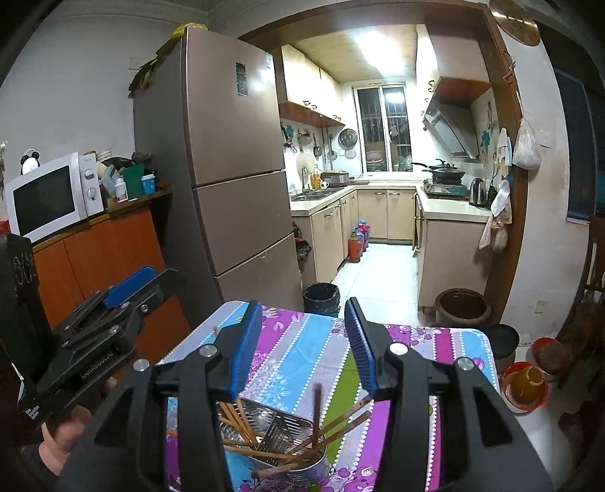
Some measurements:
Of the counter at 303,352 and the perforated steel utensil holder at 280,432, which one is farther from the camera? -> The counter is more distant.
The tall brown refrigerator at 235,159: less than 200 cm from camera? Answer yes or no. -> yes
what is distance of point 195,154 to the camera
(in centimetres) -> Somewhere near 69.9 cm.
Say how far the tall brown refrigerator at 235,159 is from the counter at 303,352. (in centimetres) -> Roughly 75.3 cm in a straight line.
